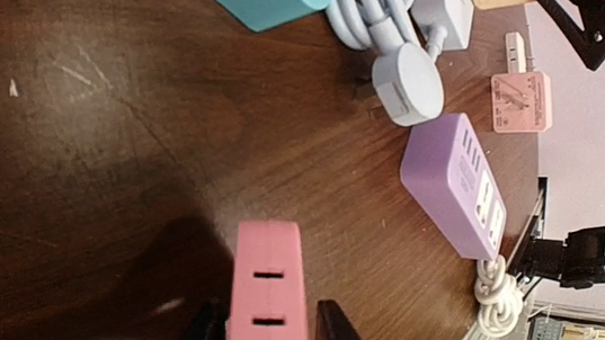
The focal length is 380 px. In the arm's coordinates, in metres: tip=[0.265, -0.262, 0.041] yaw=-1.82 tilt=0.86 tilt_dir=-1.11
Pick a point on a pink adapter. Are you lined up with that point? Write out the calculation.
Pink adapter: pixel (265, 288)
Where the gripper would land if lowered straight down: (199, 281)
Gap right in the image ~ -0.008 m, after correcting for the viewing angle (in raw pixels, the point is right of the landing spot)
Gap up in the image ~ 0.012 m
Image right, in the arm's axes = (cos(yaw), sin(yaw)) = (cos(-1.82), sin(-1.82)) = (-0.247, -0.969)
Image up, in the arm's axes = (-sin(yaw), cos(yaw)) = (0.969, -0.247)
Move = gap right * image right + gap up * image up = -0.008 * (-0.247, -0.969) + 0.012 * (0.969, -0.247) = (0.014, 0.005) m
Goal = tip + move = (0.265, -0.262) + (0.014, 0.005) = (0.279, -0.257) m
Distance to move = sqrt(0.014**2 + 0.005**2) = 0.015 m
Lined up (within 0.02 m)? 0.015 < 0.02, so yes
